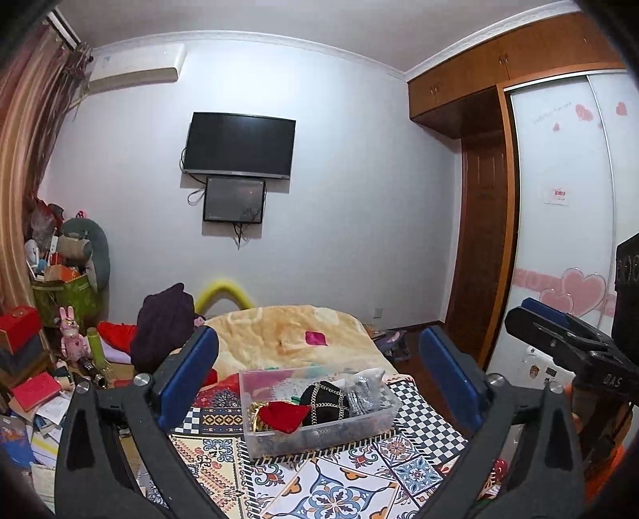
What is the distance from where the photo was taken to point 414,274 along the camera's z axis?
2.181 metres

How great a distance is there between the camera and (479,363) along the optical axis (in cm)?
125.2

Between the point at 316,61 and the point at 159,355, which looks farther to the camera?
the point at 316,61

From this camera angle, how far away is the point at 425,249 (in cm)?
218.1

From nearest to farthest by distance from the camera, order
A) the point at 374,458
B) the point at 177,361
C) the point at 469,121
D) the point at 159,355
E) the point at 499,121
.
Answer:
1. the point at 177,361
2. the point at 374,458
3. the point at 159,355
4. the point at 499,121
5. the point at 469,121

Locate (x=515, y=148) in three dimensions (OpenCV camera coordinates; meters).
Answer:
(1.167, -0.662, 1.005)

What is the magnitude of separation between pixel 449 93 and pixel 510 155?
2.611 ft

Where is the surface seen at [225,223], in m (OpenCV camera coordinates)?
(-0.633, -0.239, 1.559)

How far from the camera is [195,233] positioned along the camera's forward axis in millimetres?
1498

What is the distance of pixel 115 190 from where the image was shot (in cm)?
122.6

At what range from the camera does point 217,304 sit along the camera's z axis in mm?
1603

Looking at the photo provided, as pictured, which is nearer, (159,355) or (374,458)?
(374,458)

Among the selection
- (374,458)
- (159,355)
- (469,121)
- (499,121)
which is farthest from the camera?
(469,121)

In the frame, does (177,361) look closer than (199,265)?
Yes

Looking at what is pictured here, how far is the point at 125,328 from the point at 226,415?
2.861 feet

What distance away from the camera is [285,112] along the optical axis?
155.6cm

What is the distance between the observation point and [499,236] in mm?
1733

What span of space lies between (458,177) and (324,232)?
5.235 ft

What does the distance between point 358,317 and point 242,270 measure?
3.410ft

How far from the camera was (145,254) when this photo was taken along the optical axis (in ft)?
4.548

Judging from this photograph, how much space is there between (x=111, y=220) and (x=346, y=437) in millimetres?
1849

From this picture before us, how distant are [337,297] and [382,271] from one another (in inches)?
17.72

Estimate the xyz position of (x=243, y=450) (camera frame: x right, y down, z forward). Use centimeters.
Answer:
(-12.2, 30.8, 29.3)
